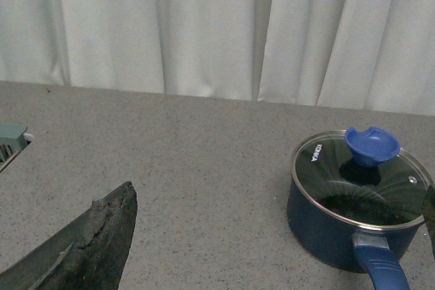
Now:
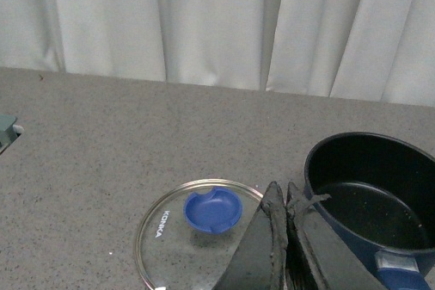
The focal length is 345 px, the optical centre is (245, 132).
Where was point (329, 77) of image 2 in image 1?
[316, 87]
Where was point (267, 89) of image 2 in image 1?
[259, 99]
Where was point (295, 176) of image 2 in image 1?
[284, 176]
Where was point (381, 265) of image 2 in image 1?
[356, 244]
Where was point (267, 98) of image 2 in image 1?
[259, 107]
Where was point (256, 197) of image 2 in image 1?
[248, 194]
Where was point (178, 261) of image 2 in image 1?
[178, 249]
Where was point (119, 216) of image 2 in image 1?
hidden
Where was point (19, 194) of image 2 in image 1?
[32, 193]
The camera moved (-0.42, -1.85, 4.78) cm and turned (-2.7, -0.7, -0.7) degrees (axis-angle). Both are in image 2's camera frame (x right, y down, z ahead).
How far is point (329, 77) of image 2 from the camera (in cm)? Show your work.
Match in image 1: (316, 87)
Lens distortion: small
With the camera's turn undone = (316, 87) rotated by (2.7, 0.7, 0.7) degrees = (322, 71)
Disparity in x = 322 - 329 = -7 px, too small to triangulate
Depth by eye ≈ 64.7 cm
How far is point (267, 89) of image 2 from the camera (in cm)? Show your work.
Match in image 1: (259, 99)
Lens distortion: small
With the camera's turn undone = (259, 99) rotated by (2.7, 0.7, 0.7) degrees = (264, 83)
Disparity in y = 83 - 89 = -6 px, too small to triangulate
Depth by eye ≈ 66.3 cm
